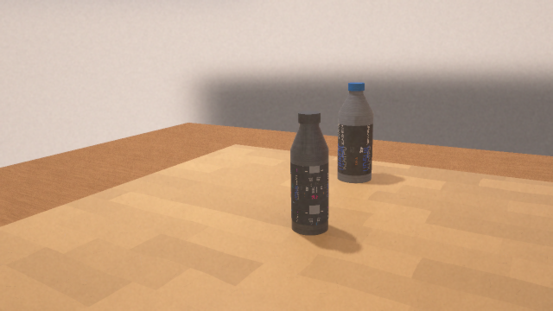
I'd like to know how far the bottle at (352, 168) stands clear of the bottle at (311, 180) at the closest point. 0.185 meters
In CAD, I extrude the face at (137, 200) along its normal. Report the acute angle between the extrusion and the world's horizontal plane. 90 degrees
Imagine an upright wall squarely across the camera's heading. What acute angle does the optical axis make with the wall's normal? 15 degrees
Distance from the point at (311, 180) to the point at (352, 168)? 0.241 meters
